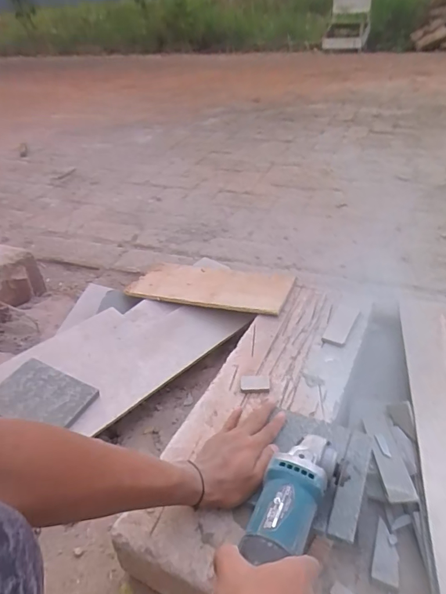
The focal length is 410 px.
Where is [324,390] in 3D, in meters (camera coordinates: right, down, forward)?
(0.158, 0.145, 0.641)

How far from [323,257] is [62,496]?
2.928 feet

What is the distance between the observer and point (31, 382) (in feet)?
2.26

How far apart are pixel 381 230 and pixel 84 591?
1.07 metres

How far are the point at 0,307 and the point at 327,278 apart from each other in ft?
2.49

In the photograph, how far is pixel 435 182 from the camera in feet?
4.70

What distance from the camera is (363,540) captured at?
545 millimetres

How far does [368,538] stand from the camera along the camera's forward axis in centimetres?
54.7

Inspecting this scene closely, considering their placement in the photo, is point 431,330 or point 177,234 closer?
point 431,330

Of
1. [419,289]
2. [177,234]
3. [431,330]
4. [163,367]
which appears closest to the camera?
[163,367]

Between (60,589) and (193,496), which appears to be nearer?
(193,496)

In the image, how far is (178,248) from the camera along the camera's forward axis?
1.18 metres

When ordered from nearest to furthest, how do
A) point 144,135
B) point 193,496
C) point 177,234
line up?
point 193,496 < point 177,234 < point 144,135

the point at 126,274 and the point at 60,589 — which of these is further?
the point at 126,274

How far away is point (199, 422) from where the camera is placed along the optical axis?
1.977 feet

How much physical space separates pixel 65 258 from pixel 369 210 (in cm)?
92.0

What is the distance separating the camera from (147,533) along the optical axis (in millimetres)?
479

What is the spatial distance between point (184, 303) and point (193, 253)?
298mm

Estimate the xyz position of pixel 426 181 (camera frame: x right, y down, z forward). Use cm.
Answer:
(71.4, -40.6, 145.0)

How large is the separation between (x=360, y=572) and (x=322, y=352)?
315 millimetres

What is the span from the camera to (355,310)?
0.80 meters

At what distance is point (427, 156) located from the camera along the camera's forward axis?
1609 mm

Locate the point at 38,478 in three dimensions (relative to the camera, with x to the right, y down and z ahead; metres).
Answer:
(-0.140, 0.138, 0.314)
